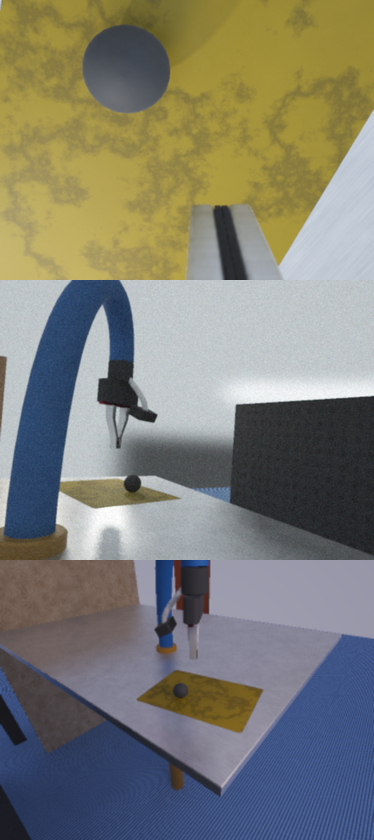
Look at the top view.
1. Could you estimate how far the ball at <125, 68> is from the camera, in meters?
Roughly 0.133 meters.
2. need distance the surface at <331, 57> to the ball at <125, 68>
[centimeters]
I get 12.0 centimeters.
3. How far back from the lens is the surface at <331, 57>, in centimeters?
17.8 centimeters.
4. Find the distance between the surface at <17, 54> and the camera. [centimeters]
Roughly 16.8 centimeters.
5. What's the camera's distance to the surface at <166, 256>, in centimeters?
Looks like 23.0 centimeters.
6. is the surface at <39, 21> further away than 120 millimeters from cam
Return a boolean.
true
